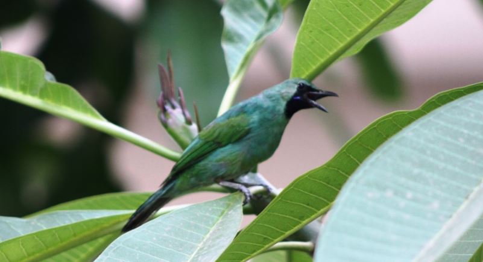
What is the longest measurement of the green bird?
Roughly 16.5 centimetres
How far into the scene is the green bird, counting from the camera?
Roughly 75.3 centimetres
Could you tell me whether the green bird would fit into a gap 8 centimetres wide? Answer yes or no.
Yes
